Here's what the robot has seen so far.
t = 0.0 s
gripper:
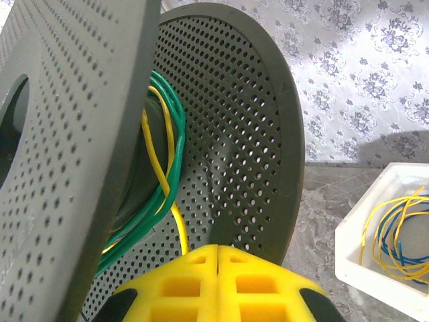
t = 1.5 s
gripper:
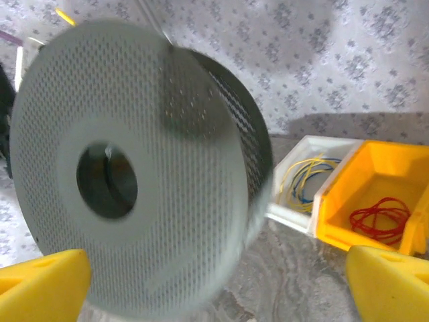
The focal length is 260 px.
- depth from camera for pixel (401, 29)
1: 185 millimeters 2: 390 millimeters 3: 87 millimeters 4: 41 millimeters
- 2
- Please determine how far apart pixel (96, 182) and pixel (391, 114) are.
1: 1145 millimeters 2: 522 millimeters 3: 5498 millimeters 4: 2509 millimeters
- 2
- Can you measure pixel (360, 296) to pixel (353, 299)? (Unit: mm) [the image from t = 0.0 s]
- 10 millimeters
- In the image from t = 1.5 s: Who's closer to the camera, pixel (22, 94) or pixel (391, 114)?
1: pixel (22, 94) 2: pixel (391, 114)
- 1
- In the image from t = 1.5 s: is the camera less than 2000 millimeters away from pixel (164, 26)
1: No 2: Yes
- 2
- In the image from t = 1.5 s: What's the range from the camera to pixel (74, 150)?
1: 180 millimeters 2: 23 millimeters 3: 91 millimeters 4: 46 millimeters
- 1
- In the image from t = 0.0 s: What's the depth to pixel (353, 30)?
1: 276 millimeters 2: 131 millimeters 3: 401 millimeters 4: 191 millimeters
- 3
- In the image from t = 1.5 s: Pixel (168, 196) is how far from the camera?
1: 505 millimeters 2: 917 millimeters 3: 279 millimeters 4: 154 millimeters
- 4
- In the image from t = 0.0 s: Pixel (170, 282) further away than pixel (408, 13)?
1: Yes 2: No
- 2
